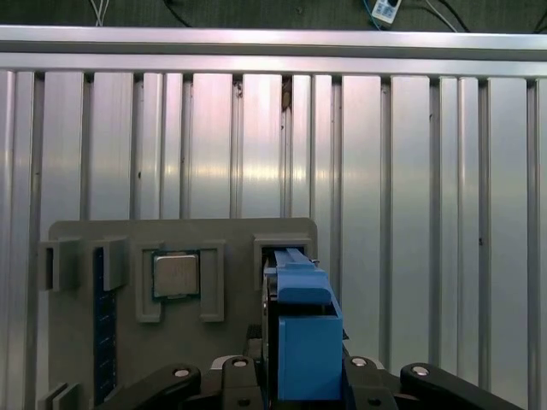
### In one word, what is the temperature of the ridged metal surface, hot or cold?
Unknown

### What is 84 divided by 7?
84 divided by 7 is 12.

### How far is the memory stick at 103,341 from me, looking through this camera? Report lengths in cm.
approximately 24.2 centimeters

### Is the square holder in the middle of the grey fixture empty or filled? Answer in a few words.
Filled

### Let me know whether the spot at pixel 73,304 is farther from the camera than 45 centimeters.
no

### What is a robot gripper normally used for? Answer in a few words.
Grasping and moving objects

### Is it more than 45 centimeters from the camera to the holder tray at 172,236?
no

